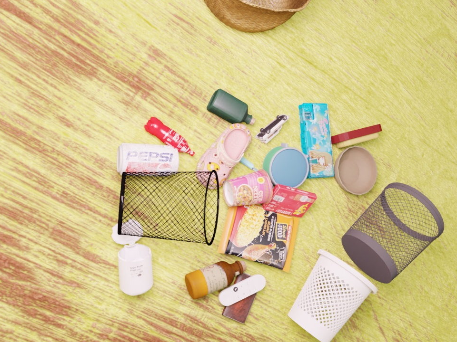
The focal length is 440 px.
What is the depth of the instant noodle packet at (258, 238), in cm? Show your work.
Endpoints: (224, 224), (294, 245)
Actual span ~ 20.2 cm
Span in the image = sqrt((294 - 224)**2 + (245 - 224)**2) = 73 px
Depth = focal length * actual span / span in the image = 440 * 20.2 / 73 = 121.8 cm
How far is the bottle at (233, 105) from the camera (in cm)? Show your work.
Endpoints: (211, 96), (255, 120)
Actual span ~ 13.6 cm
Span in the image = sqrt((255 - 211)**2 + (120 - 96)**2) = 50 px
Depth = focal length * actual span / span in the image = 440 * 13.6 / 50 = 119.7 cm
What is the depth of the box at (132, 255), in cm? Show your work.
Endpoints: (116, 223), (128, 294)
Actual span ~ 17.2 cm
Span in the image = sqrt((128 - 116)**2 + (294 - 223)**2) = 72 px
Depth = focal length * actual span / span in the image = 440 * 17.2 / 72 = 105.1 cm
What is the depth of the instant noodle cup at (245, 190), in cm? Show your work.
Endpoints: (224, 199), (272, 184)
Actual span ~ 13.4 cm
Span in the image = sqrt((272 - 224)**2 + (199 - 184)**2) = 50 px
Depth = focal length * actual span / span in the image = 440 * 13.4 / 50 = 117.9 cm
